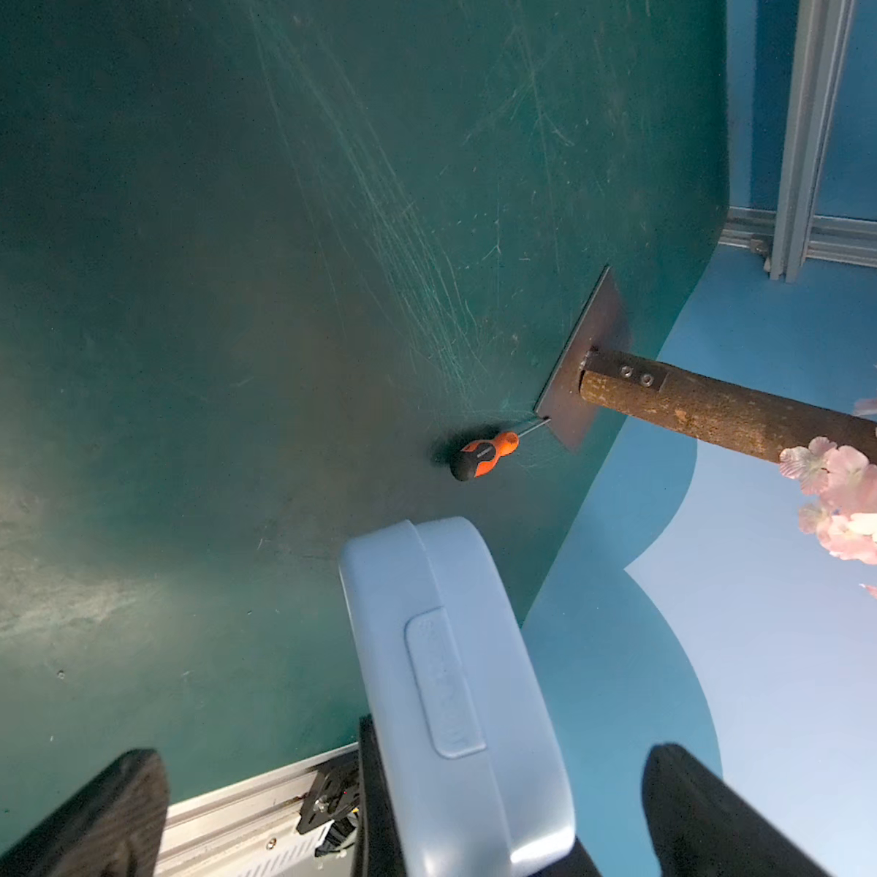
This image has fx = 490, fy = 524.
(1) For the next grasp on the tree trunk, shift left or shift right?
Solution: right
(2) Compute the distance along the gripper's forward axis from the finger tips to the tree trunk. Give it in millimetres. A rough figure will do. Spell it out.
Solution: three hundred twenty-two millimetres
